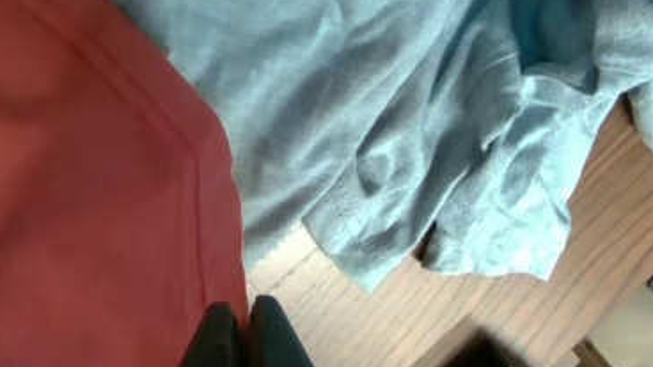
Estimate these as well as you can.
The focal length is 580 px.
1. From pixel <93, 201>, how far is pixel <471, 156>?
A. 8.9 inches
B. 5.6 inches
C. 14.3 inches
B
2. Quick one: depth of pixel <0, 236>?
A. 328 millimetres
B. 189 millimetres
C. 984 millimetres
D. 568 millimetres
B
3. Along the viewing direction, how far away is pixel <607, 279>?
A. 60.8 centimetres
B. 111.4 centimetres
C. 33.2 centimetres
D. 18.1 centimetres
C
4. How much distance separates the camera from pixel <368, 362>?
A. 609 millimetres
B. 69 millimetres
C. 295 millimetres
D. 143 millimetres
C
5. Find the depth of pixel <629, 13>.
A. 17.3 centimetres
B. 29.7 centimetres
A
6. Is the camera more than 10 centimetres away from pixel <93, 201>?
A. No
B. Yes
B
